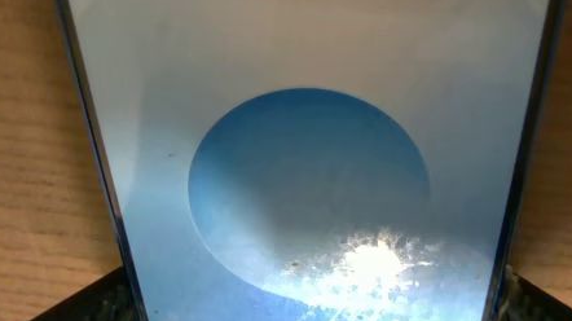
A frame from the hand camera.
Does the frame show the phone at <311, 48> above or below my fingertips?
Above

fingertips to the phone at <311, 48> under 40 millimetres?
No

